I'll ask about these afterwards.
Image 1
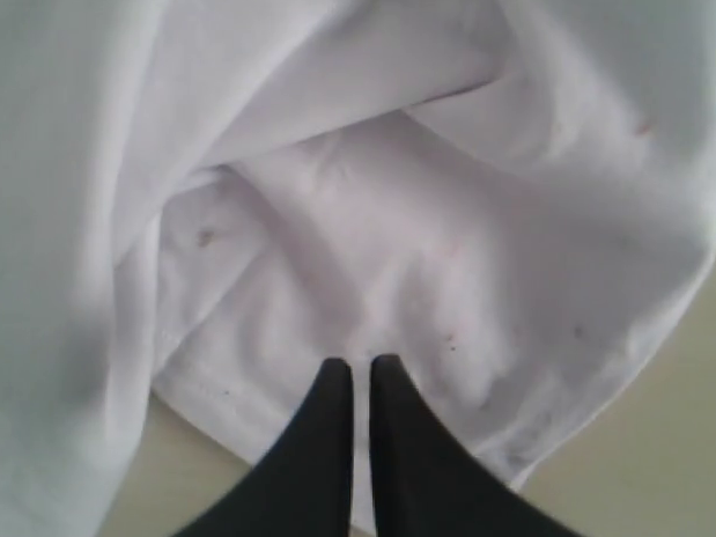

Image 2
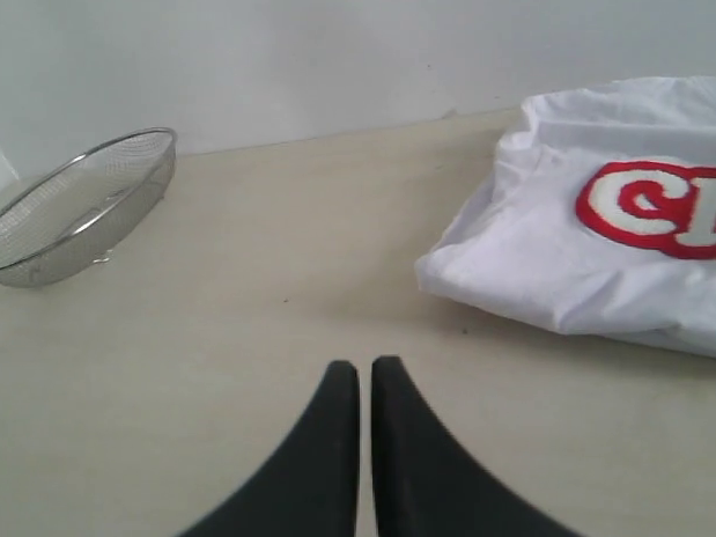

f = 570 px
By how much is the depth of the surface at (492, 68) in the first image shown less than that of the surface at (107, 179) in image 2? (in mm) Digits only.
718
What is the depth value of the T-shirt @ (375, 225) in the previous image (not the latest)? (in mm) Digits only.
157
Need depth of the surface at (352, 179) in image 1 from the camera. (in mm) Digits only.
154
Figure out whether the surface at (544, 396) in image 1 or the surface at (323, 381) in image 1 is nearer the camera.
surface at (323, 381) in image 1
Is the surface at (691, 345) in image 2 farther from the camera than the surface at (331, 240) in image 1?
yes
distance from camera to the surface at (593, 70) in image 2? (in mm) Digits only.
607
